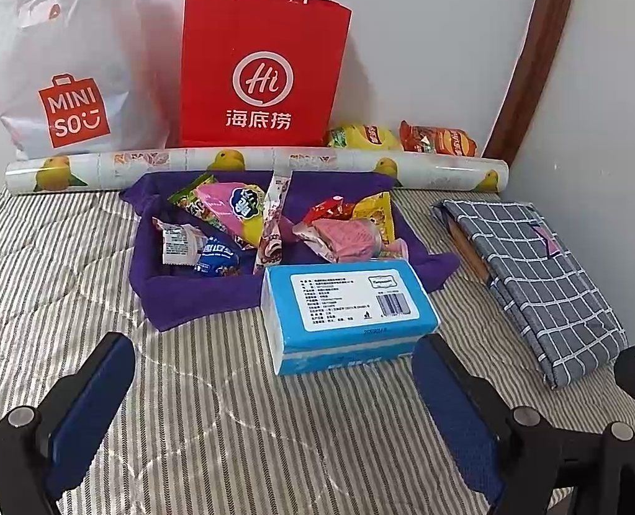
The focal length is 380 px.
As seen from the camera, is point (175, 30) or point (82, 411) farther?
point (175, 30)

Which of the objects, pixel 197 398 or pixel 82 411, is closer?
pixel 82 411

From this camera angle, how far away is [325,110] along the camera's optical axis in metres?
0.549

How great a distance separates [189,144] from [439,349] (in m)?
0.523

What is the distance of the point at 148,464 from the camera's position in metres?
0.248

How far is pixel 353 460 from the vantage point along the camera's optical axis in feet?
0.963

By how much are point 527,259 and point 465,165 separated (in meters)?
0.219

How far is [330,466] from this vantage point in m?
0.285

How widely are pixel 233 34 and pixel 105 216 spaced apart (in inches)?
11.69

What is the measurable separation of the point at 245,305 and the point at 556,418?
1.263 ft

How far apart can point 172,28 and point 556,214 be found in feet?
2.690

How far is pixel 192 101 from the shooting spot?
48.4cm

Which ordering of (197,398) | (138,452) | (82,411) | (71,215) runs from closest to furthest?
1. (82,411)
2. (138,452)
3. (197,398)
4. (71,215)

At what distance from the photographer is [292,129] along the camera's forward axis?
0.555 m

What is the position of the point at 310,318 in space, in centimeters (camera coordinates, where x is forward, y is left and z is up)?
(32.4, 0.5, -5.3)

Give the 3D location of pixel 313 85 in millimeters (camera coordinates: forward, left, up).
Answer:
(513, 1, 248)

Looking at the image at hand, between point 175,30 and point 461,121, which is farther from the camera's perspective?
point 461,121

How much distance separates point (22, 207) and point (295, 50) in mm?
447

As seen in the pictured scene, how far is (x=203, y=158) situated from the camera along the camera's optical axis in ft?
1.613

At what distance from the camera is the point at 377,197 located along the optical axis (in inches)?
18.85

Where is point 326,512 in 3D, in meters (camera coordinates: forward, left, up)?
(0.254, -0.013, -0.203)

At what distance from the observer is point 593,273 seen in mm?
617

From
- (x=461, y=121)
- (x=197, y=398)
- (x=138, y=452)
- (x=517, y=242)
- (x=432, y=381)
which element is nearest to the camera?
(x=432, y=381)
